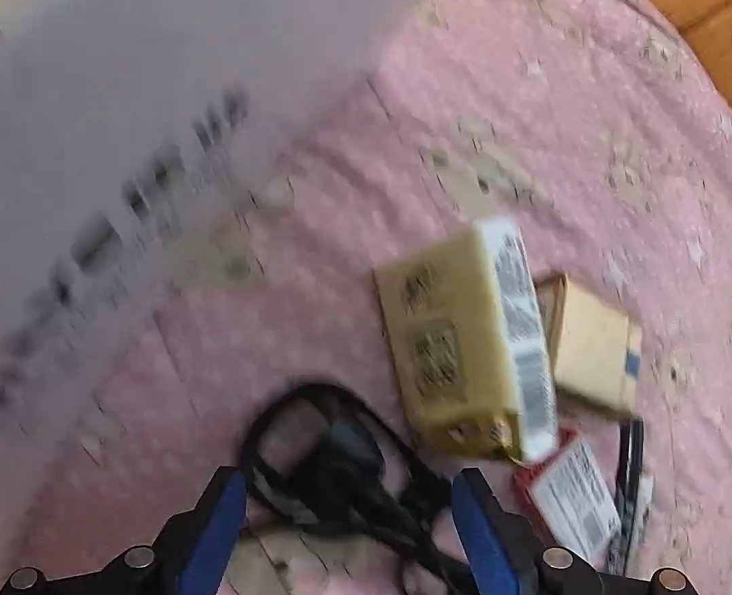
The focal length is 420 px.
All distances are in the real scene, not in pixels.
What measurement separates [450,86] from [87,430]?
0.737 ft

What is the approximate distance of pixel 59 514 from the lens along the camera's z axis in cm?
10.9

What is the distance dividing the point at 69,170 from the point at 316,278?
4.48 inches

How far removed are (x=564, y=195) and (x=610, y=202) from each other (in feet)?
0.143

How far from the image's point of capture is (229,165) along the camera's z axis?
0.345 feet

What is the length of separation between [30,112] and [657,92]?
393 mm

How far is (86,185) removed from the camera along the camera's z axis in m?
0.051

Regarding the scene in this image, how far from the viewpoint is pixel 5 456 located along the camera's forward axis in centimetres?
6.6

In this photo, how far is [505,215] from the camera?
190 mm

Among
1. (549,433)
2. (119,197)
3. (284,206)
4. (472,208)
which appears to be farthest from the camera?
(472,208)

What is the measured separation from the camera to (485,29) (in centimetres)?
21.5

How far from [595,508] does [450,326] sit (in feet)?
0.420

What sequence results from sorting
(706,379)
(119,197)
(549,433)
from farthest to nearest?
(706,379), (549,433), (119,197)

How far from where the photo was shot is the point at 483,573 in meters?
0.086

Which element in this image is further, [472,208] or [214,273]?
[472,208]

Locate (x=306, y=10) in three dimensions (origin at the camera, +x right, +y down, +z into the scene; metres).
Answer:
(-0.011, -0.060, 0.071)

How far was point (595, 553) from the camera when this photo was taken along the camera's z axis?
0.157 m

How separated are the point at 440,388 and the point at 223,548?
0.084 m

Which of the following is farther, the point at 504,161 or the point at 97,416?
the point at 504,161

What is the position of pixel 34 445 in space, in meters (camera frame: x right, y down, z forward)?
(-0.091, 0.036, 0.083)

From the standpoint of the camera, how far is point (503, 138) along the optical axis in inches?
7.84

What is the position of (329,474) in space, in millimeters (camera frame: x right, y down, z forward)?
(-12, 59, 131)

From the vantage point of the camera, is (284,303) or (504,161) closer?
(284,303)
